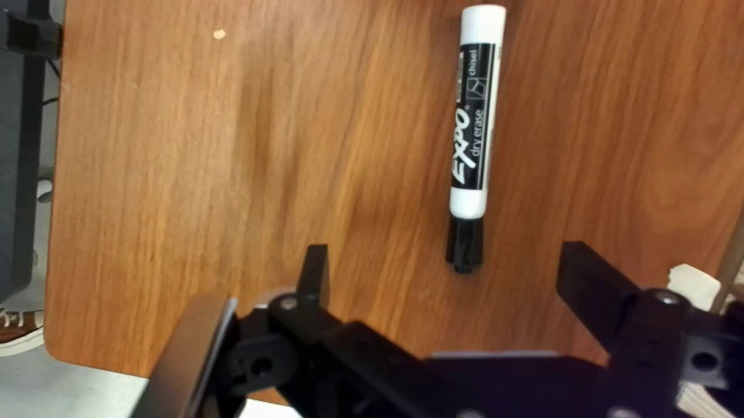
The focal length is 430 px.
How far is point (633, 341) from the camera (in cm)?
9.4
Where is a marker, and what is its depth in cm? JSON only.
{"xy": [474, 133], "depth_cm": 19.4}
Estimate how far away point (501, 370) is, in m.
0.09
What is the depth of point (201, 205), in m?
0.21
